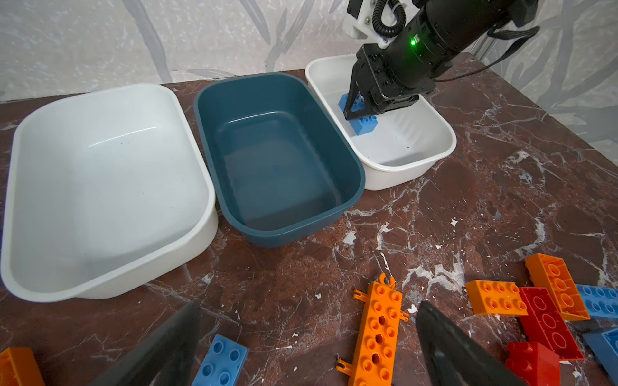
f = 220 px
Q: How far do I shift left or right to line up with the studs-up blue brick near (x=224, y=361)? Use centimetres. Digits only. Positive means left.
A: +7.1
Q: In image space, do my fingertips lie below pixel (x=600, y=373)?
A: no
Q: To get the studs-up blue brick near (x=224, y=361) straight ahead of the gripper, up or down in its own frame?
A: down
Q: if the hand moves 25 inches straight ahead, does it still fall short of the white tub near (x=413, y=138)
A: no
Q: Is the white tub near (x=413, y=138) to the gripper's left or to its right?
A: right
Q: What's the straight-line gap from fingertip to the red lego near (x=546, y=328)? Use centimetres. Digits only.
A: 29.6
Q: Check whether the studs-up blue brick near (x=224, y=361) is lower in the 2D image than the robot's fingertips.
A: yes
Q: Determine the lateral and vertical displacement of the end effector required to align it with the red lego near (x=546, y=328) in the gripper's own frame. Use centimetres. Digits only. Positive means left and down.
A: (-25.2, +13.4)
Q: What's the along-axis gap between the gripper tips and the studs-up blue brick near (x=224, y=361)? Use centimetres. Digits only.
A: 4.6
